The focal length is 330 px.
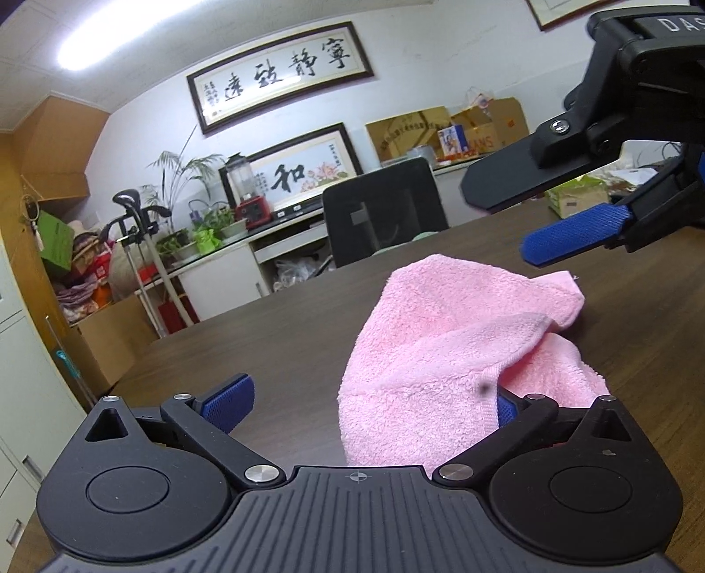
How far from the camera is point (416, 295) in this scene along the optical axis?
0.229 meters

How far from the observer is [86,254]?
150.0 centimetres

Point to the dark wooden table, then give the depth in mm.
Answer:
(287, 335), 398 mm

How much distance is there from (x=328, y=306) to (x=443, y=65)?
2256 mm

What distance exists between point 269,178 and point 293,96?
56.8cm

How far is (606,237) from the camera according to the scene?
0.120 m

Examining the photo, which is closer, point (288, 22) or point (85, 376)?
point (85, 376)

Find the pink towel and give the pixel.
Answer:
(445,353)

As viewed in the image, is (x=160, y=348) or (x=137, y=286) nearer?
(x=160, y=348)

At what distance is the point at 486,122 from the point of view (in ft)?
5.199

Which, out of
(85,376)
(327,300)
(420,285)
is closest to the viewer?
(420,285)

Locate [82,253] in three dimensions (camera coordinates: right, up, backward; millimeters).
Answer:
(-1719, 284, -1475)

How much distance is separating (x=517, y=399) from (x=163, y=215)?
164.9 cm

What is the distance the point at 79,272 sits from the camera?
4.774 ft

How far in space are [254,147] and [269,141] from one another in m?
0.102

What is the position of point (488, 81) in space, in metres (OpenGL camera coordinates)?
(0.811, 1.385, -1.647)

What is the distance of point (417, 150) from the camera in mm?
1593

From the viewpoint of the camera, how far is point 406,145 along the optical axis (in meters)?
1.955

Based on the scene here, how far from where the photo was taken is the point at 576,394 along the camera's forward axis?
146 mm
